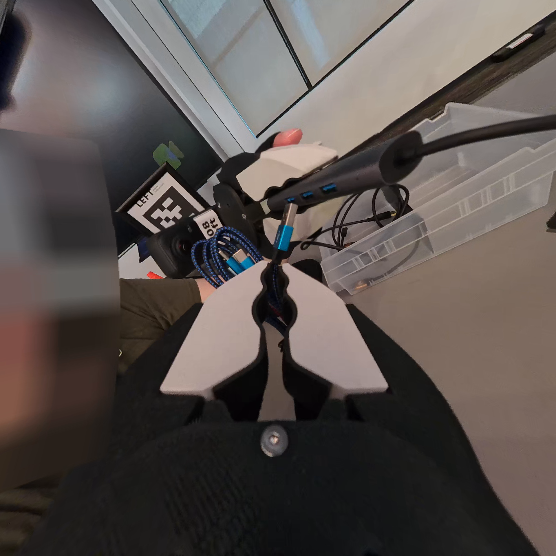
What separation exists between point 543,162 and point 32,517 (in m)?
0.66

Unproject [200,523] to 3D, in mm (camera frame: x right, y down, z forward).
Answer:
(-13, 42, 40)

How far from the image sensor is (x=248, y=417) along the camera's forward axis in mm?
349

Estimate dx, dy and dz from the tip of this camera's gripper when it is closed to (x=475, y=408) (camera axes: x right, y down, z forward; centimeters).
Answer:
(18.6, 12.8, 7.3)

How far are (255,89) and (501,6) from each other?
6.666ft

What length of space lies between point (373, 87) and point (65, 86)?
235.3 cm

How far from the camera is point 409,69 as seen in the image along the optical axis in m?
2.08

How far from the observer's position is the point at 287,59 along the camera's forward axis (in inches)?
84.38

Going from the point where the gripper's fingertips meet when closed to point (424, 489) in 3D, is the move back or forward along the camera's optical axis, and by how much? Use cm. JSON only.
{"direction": "back", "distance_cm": 10.2}

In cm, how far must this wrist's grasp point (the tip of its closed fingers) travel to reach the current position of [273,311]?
2.7

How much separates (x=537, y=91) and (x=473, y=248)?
1.219 feet

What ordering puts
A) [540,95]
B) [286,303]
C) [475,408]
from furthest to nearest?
[540,95], [475,408], [286,303]

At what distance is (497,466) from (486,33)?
123.66 inches

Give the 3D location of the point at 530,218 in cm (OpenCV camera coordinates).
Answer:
(31.6, -7.4, 29.2)

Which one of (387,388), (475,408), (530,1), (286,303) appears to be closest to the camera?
(387,388)

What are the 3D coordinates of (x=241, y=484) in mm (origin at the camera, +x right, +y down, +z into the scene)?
(-7, 39, 44)

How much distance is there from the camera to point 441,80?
2108mm

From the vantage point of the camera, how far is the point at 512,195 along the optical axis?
0.28 metres

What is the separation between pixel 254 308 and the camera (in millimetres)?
94

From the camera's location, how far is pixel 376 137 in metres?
2.45

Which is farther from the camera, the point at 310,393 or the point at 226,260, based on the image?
the point at 226,260

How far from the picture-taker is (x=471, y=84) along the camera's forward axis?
1979mm

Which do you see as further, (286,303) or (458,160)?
(458,160)

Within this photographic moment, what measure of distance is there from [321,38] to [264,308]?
2887 millimetres

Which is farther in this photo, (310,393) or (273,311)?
(273,311)

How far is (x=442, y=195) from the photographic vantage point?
270 millimetres

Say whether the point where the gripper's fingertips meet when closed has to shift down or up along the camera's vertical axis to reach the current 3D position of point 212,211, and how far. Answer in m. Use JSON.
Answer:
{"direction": "up", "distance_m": 0.065}
